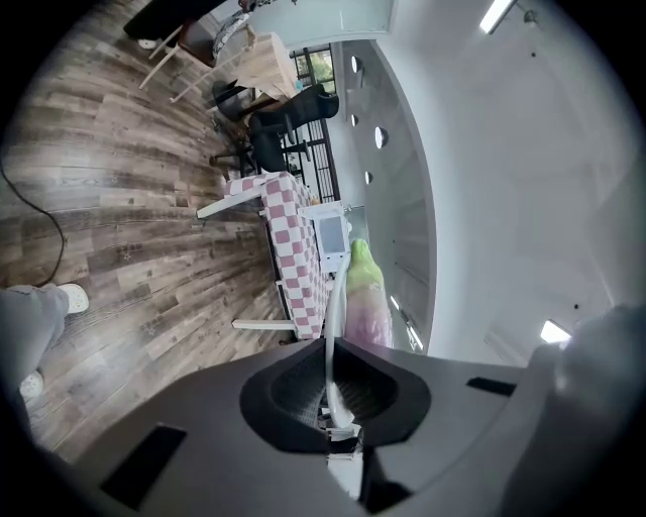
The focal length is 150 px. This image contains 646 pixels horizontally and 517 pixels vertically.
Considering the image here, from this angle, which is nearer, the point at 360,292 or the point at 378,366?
the point at 378,366

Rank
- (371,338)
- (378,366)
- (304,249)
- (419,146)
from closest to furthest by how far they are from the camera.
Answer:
(378,366)
(371,338)
(304,249)
(419,146)

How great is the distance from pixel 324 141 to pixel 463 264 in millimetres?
2501

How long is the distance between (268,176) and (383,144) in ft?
11.61

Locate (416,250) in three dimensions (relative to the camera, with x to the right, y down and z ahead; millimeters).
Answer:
(3003, -331, 4561)

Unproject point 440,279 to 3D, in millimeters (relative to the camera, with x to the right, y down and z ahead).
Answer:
(1563, 246, 1765)

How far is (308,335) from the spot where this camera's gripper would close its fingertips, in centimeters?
98.5

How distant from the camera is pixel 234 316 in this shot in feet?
3.81

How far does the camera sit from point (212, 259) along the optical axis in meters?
1.02

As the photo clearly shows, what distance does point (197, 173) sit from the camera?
0.87m

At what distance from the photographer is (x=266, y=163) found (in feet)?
3.74

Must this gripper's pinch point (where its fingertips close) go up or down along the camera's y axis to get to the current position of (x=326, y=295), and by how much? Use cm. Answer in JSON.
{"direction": "down", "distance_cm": 26.1}

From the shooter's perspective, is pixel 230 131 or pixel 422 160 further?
pixel 422 160

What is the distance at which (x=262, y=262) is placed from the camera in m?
1.75

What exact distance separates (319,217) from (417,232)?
4410 mm

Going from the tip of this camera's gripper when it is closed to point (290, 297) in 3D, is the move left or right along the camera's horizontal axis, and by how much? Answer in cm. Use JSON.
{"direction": "left", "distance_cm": 22.3}

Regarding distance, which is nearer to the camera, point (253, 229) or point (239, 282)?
point (239, 282)

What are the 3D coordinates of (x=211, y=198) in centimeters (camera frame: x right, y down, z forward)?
(-93.1, -51.5, 103.1)

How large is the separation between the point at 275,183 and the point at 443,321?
271.5cm

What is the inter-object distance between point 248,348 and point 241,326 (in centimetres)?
33.5

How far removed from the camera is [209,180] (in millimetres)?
999

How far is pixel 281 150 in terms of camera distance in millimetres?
1374

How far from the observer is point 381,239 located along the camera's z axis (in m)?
6.42

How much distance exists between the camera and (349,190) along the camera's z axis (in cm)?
622.2

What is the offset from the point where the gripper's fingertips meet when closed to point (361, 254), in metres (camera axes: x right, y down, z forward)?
(0.021, -0.058, 0.006)

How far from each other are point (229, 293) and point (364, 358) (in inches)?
54.29

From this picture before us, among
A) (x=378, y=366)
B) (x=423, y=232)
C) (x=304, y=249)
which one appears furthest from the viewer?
(x=423, y=232)
